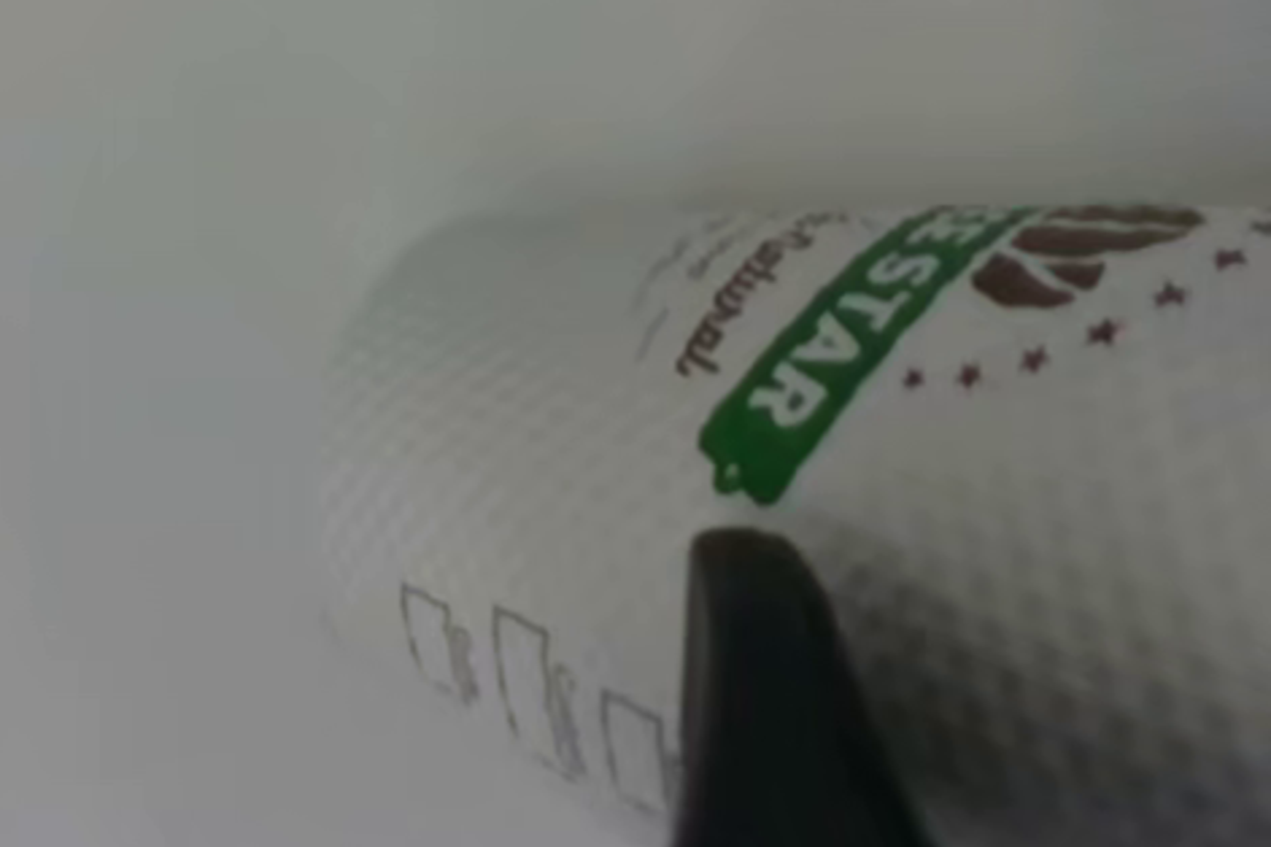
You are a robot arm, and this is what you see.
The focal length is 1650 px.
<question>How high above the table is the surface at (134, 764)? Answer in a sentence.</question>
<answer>It's 0.0 centimetres up.</answer>
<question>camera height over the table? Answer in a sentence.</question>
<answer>It's 20.9 centimetres up.</answer>
